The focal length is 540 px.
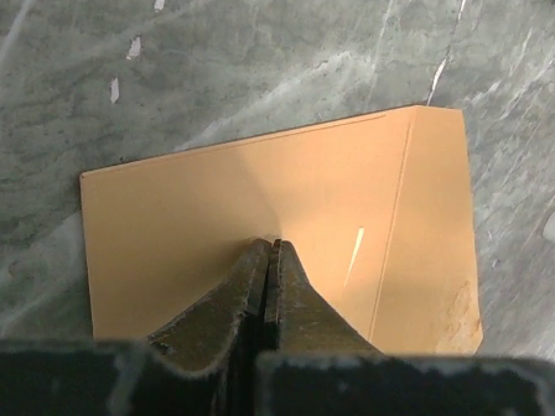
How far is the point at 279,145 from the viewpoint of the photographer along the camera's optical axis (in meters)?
0.141

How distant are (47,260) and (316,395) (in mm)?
95

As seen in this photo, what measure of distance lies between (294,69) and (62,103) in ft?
0.189

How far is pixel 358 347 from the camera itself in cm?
7.8

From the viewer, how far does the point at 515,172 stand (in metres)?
0.252

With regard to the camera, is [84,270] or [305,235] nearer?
[84,270]

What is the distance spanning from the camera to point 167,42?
0.108m

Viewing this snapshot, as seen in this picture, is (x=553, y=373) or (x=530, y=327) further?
(x=530, y=327)

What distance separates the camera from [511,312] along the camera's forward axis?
34.1cm

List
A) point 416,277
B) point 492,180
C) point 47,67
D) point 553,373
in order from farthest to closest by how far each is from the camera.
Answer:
point 492,180
point 416,277
point 47,67
point 553,373

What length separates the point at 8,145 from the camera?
0.320 feet

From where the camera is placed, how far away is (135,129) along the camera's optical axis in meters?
0.113

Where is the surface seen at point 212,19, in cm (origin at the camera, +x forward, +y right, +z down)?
(11.3, -1.4, -4.0)

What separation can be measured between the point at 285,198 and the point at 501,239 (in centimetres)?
17.1

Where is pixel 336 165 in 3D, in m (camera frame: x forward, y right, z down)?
(0.158, 0.018, -0.013)

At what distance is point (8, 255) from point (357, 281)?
11.9 cm

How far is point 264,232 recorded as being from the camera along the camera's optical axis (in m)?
0.150

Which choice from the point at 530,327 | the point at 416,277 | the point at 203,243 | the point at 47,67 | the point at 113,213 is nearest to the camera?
the point at 47,67

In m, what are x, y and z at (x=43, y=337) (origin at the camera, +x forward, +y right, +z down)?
(0.121, -0.052, 0.029)

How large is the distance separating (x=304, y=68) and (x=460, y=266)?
0.130 metres

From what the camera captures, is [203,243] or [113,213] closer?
[113,213]

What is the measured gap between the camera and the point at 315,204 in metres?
0.160

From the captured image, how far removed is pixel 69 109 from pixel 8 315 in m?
0.045
